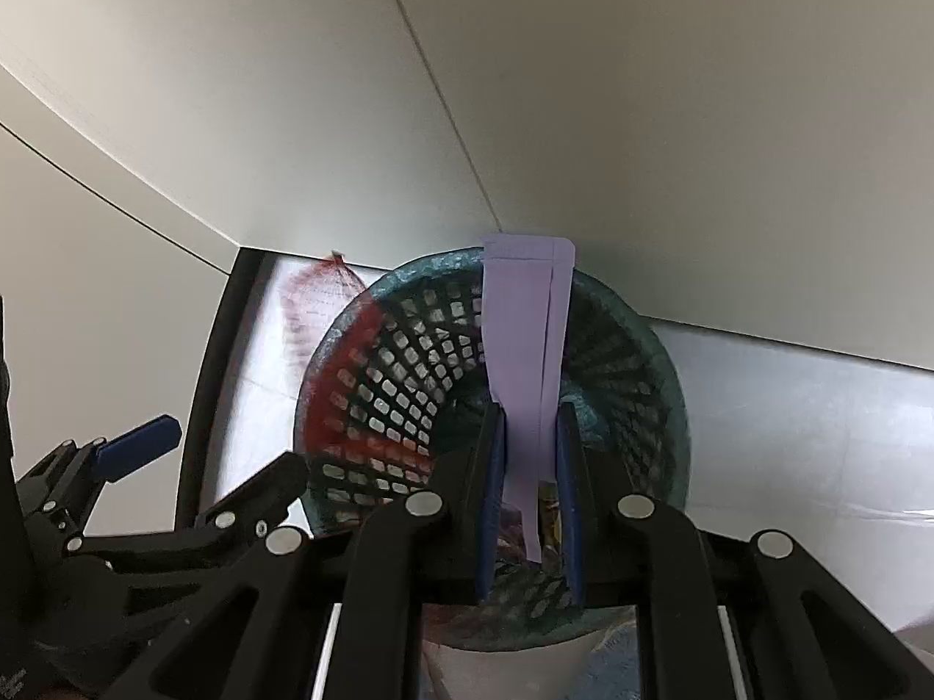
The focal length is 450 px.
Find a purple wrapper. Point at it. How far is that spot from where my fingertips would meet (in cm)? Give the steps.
Where the fingertips would meet: pixel (537, 432), depth ~ 12.9 cm
Purple wrapper: pixel (523, 336), depth ~ 13.0 cm
Forward = object depth - fingertip depth = 13.0 - 12.9 = 0.1 cm
Right of the fingertips ~ -0.4 cm
Down from the fingertips ~ -2.8 cm
Straight-line distance = sqrt(forward**2 + right**2 + down**2) = sqrt(0.1**2 + (-0.4)**2 + (-2.8)**2) = 2.8 cm
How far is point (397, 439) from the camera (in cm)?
41.5
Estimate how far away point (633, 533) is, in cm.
6.9
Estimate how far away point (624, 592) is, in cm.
6.2
